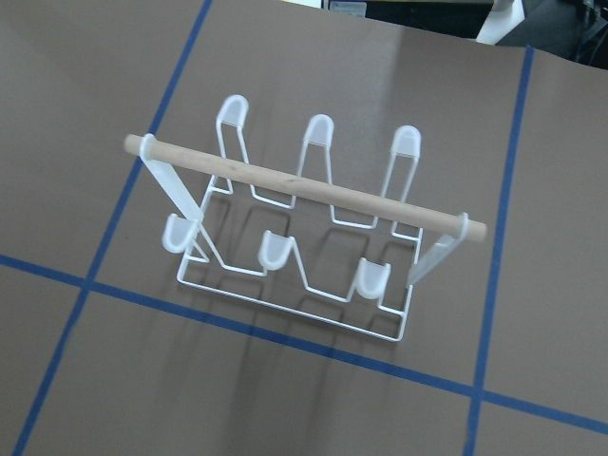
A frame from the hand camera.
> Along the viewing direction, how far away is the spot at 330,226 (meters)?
0.465m.
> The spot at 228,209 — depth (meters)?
0.471m.
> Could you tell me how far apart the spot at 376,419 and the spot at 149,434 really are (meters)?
0.212m.
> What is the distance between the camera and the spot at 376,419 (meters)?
0.411m.
